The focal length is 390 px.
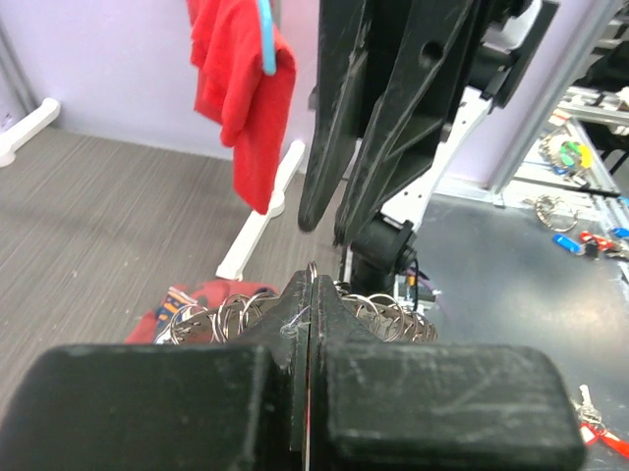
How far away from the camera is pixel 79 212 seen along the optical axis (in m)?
0.653

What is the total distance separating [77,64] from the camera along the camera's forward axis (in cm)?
75.0

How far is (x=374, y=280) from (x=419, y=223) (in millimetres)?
115

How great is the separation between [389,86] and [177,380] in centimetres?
13.9

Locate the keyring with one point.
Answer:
(386, 312)

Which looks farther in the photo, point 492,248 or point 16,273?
point 492,248

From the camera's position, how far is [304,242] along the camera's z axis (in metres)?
0.659

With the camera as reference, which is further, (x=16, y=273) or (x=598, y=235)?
(x=598, y=235)

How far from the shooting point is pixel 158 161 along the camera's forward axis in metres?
0.764

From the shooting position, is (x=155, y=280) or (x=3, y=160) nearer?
(x=155, y=280)

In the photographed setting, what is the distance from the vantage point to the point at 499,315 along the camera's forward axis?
1.962ft

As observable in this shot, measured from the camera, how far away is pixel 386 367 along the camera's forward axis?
3.3 centimetres

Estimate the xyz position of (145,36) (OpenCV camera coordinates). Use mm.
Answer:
(-305, -362, 688)

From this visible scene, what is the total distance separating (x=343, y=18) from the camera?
0.148 m

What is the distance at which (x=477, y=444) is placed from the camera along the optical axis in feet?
0.096

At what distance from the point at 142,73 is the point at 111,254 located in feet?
1.227

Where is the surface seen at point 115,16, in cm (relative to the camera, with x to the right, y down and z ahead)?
(-35.1, -39.0, 67.1)

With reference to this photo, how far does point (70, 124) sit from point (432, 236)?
0.826 meters
